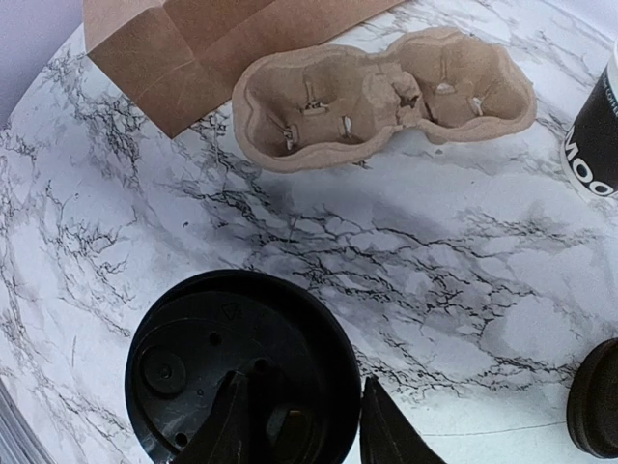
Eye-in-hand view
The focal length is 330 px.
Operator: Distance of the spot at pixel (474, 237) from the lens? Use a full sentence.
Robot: Looking through the camera, the spot at pixel (474, 237) is about 8.1 inches away.
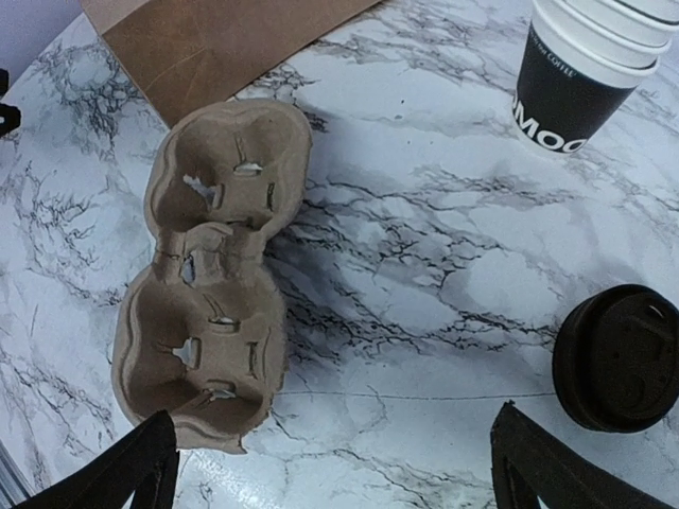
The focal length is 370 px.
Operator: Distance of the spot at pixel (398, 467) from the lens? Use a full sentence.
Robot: Looking through the camera, the spot at pixel (398, 467) is about 7.1 inches away.
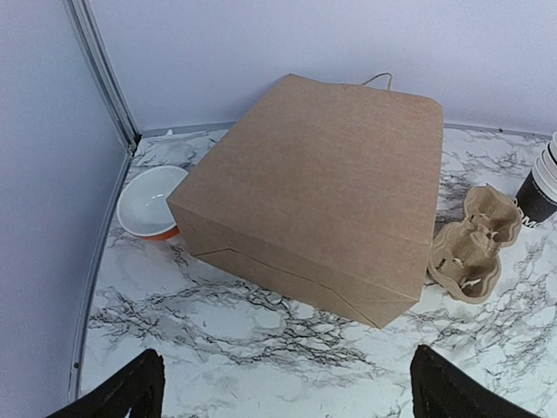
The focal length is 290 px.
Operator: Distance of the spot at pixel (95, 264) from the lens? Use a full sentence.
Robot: Looking through the camera, the spot at pixel (95, 264) is about 16.2 inches away.
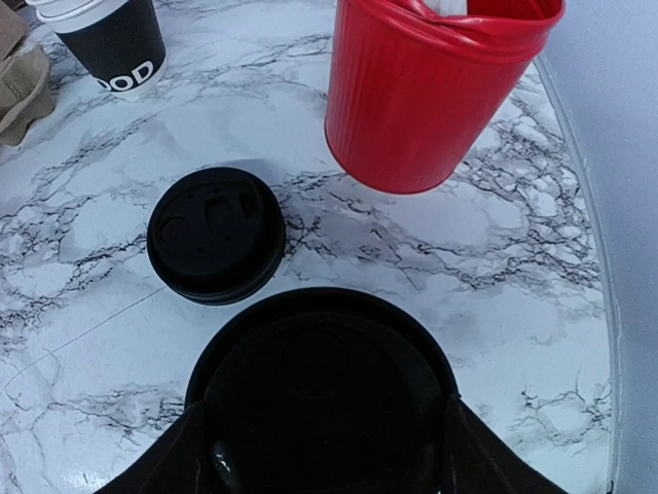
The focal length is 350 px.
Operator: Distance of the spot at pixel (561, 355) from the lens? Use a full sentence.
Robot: Looking through the camera, the spot at pixel (561, 355) is about 8.3 inches away.
